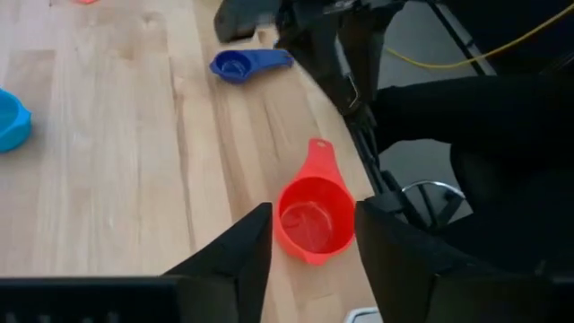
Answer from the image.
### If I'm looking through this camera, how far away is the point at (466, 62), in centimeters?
199.3 cm

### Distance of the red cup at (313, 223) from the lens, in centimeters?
33.3 cm

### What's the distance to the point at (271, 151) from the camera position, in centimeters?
37.4 cm

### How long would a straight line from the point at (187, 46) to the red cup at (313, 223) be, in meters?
0.318 m

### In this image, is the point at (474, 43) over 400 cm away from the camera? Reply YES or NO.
NO

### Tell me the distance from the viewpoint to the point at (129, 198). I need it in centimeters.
30.9 cm

